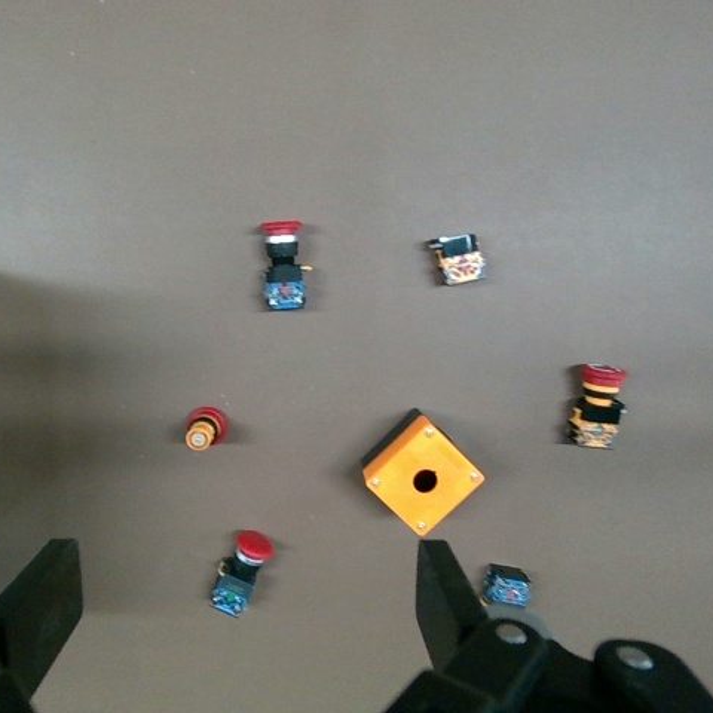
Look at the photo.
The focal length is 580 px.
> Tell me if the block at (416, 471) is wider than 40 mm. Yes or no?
Yes
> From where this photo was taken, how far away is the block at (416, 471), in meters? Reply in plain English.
Measured from the camera, the block at (416, 471) is 0.493 m away.
